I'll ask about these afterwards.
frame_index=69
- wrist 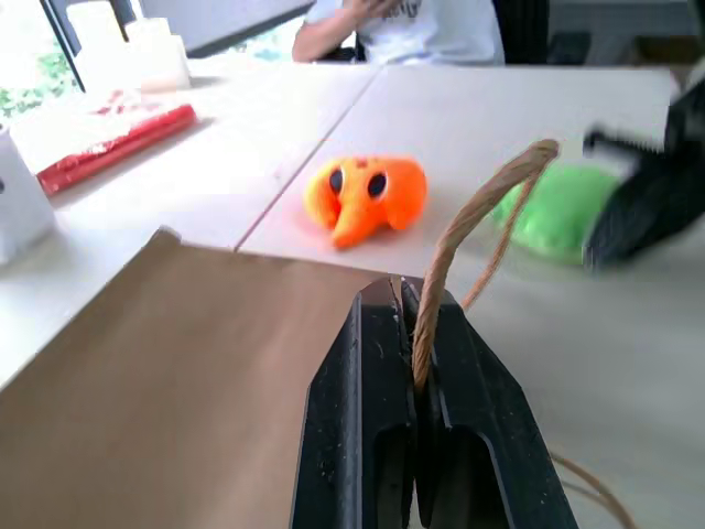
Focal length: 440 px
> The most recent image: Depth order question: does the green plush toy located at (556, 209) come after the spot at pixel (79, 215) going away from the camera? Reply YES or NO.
NO
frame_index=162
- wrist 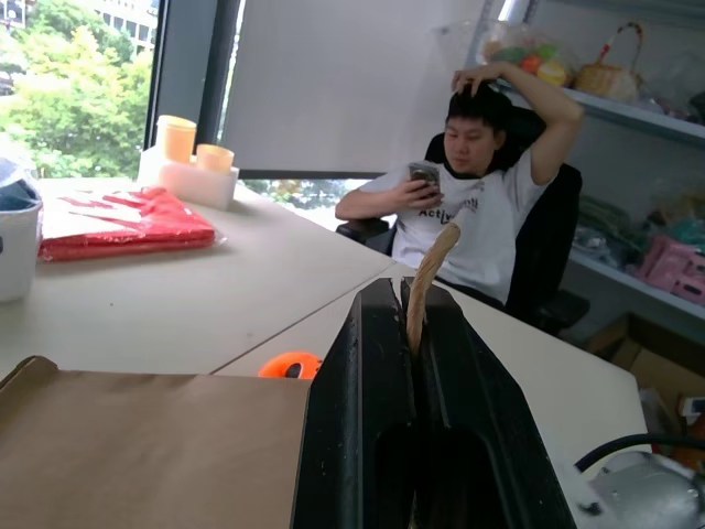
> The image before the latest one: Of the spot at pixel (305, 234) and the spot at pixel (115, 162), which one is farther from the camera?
the spot at pixel (115, 162)
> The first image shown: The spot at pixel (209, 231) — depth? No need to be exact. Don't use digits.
thirty-five centimetres
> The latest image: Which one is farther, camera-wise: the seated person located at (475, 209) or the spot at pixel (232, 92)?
the seated person located at (475, 209)
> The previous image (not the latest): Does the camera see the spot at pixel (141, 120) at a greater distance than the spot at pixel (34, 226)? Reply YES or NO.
YES
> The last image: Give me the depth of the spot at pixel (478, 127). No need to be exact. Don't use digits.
one hundred seventeen centimetres
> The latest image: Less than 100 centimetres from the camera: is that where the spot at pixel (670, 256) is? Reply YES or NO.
NO
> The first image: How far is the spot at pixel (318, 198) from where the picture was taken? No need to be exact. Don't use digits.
thirty-three centimetres
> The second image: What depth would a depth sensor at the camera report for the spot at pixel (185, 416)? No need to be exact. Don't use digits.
twenty-eight centimetres
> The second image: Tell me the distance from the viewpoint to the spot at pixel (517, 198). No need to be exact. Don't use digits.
one hundred sixteen centimetres
